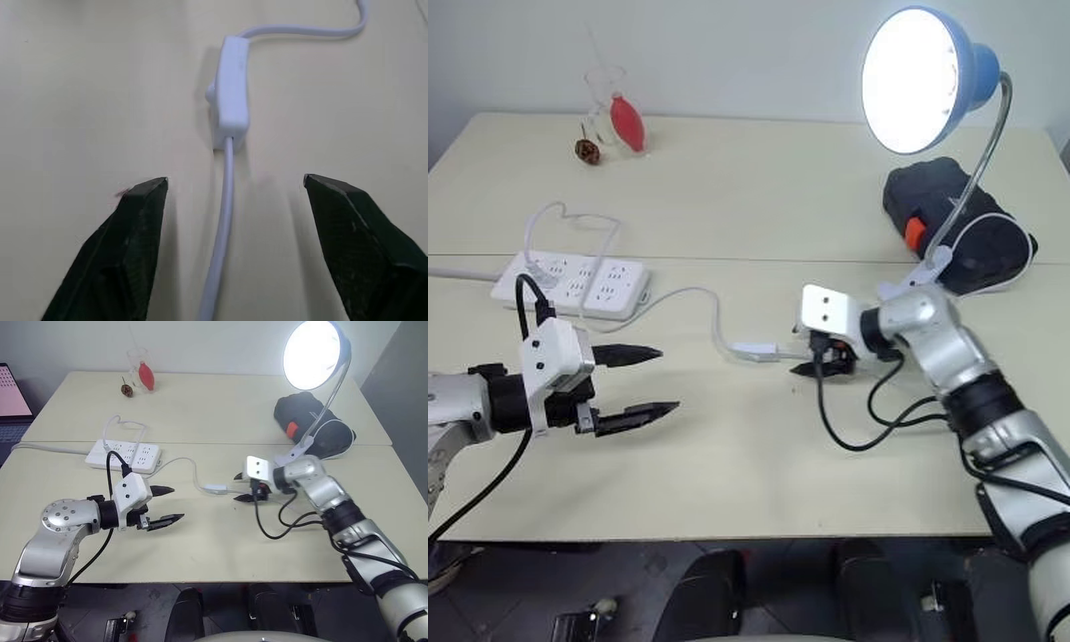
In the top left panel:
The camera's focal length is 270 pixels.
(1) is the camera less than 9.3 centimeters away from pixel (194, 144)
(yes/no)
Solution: no
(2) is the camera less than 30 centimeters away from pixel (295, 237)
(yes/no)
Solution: yes
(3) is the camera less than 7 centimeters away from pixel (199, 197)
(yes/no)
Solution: no
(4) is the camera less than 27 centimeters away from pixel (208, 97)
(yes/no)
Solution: yes
